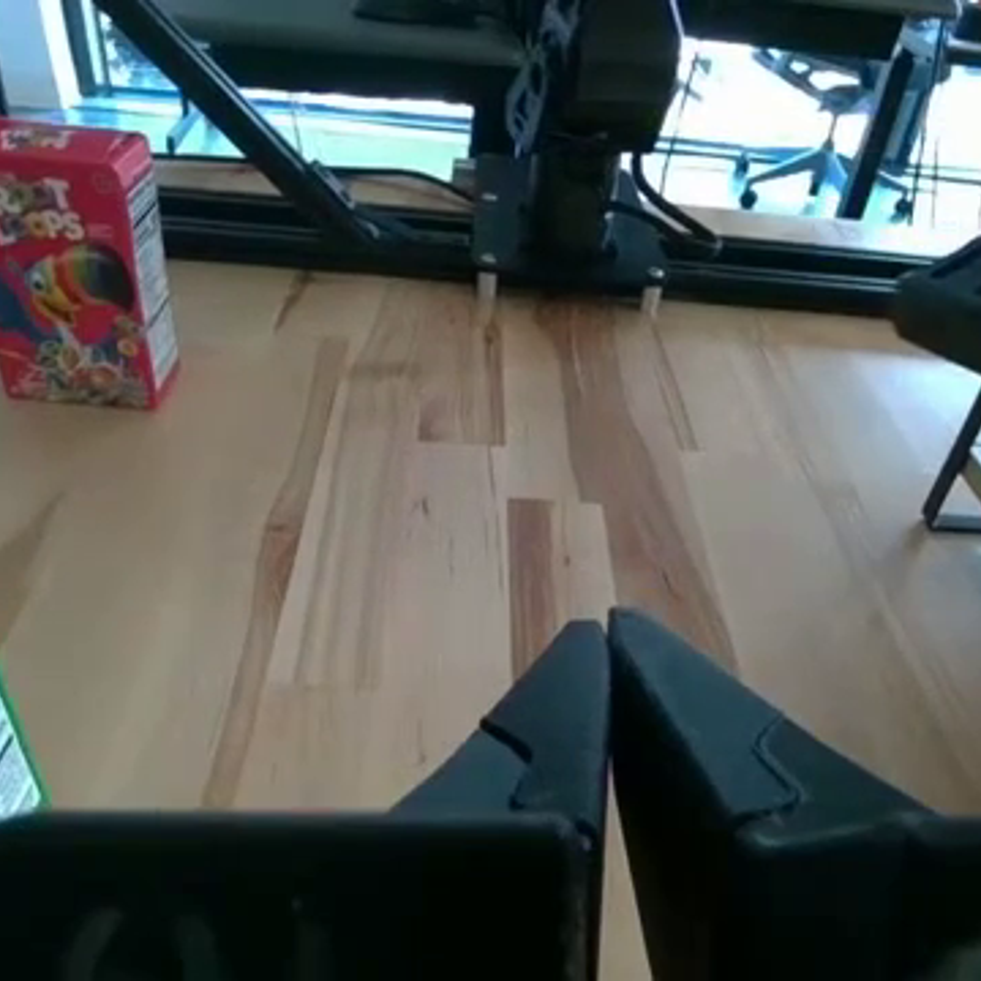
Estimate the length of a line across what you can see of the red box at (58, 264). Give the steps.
Real span ≈ 12.5 cm
Edge pixels: (40, 123), (76, 402)
Span in the image = √((76 - 40)² + (402 - 123)²) = 281 px
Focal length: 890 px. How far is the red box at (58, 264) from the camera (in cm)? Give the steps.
Distance from the camera = focal length × real span / span in the image = 890 × 12.5 / 281 = 39.6 cm
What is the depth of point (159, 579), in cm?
34.4
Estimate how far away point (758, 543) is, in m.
0.401
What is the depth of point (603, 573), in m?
0.375
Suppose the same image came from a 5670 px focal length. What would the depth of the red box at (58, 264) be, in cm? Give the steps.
Distance from the camera = focal length × real span / span in the image = 5670 × 12.5 / 281 = 252.2 cm
